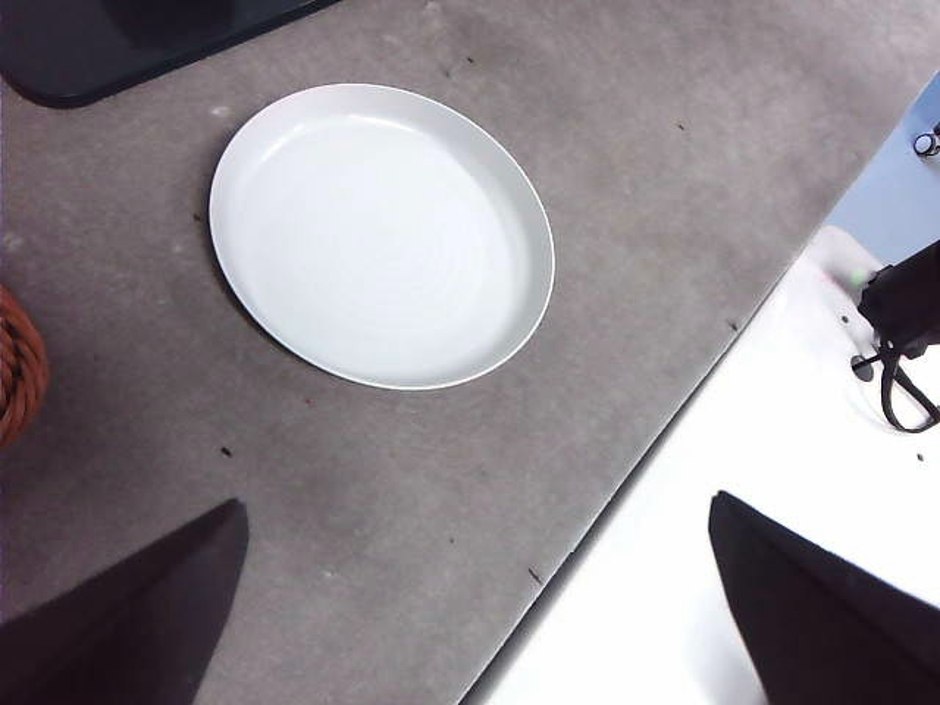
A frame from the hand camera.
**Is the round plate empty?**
Yes, there is nothing on the plate.

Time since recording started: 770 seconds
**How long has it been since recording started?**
It has been 770 seconds since recording started.

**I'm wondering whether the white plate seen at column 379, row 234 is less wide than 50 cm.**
yes

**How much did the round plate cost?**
Can't tell from the photo.

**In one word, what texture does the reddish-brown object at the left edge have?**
Woven

